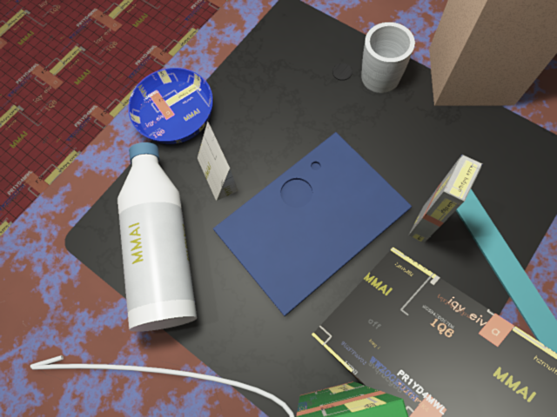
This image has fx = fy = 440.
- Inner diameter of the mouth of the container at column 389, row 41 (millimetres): 42 mm
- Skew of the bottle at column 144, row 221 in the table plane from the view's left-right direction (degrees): 78 deg
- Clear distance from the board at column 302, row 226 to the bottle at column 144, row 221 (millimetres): 29 mm
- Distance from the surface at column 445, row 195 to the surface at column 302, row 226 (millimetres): 156 mm
